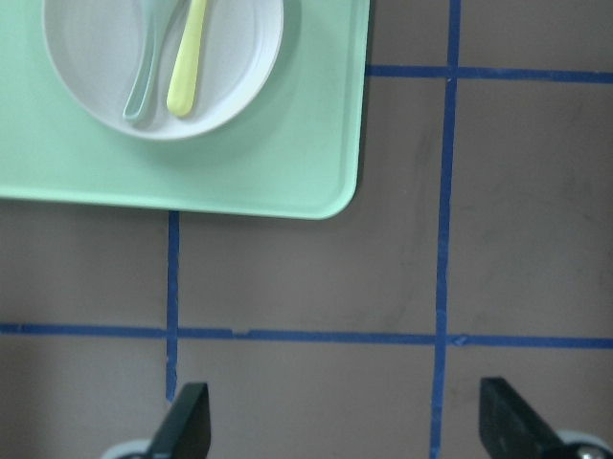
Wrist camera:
Any idea how far the spot at (x=360, y=411) is from the spot at (x=440, y=33)?
A) 28.2 inches B) 58.3 inches C) 13.6 inches
C) 13.6 inches
What's the distance from my viewpoint to the spot at (x=478, y=128)?
A) 4.4 inches B) 15.4 inches C) 8.3 inches
B) 15.4 inches
20 inches — is the spot at (x=360, y=411) closer than that to the camera?
A) No B) Yes
B) Yes
Estimate the distance from the camera to the spot at (x=183, y=338).
A) 15.9 inches B) 10.7 inches
A) 15.9 inches
So how far away from us is the spot at (x=475, y=262) in this picture?
A) 4.9 inches B) 8.8 inches C) 15.7 inches
C) 15.7 inches
Need depth of the spot at (x=440, y=33) from the camera.
A) 15.3 inches B) 28.1 inches
A) 15.3 inches
